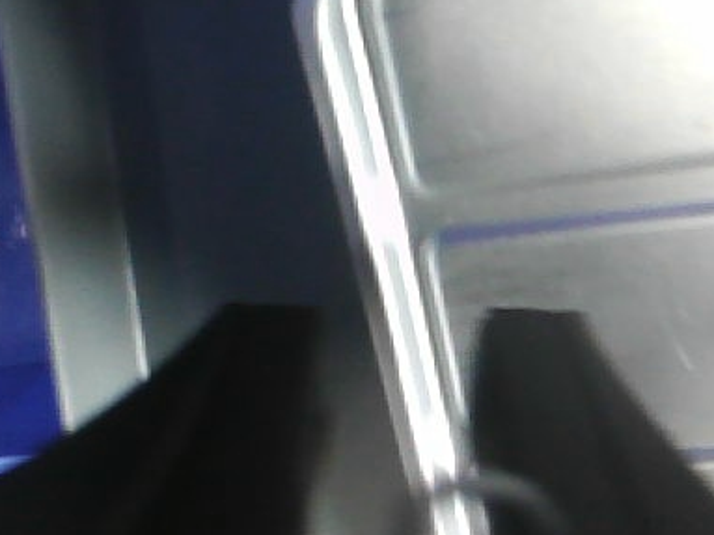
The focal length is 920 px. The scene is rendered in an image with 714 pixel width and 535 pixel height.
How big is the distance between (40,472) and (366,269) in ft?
0.247

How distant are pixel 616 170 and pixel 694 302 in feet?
0.082

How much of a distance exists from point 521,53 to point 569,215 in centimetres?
2.6

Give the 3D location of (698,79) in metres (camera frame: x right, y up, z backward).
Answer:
(0.049, 0.027, -0.132)

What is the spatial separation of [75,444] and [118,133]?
0.290 ft

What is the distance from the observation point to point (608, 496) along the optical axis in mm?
79

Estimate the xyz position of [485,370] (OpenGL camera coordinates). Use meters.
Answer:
(0.014, -0.011, -0.104)

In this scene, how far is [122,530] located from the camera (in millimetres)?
70

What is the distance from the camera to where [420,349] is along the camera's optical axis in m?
0.154

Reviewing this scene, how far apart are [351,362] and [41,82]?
0.070m

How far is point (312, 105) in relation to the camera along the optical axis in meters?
0.150

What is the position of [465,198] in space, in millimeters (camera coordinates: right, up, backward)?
(17, 11, -143)

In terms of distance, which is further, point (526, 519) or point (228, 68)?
point (228, 68)

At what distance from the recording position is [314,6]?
0.131 m

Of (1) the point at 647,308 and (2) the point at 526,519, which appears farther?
(1) the point at 647,308

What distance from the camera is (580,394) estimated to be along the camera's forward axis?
9.5 cm

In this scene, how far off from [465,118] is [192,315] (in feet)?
0.206

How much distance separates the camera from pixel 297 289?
162 millimetres

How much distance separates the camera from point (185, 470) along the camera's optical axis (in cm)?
8.1

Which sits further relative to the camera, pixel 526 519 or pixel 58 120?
pixel 58 120

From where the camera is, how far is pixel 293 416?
0.332 feet
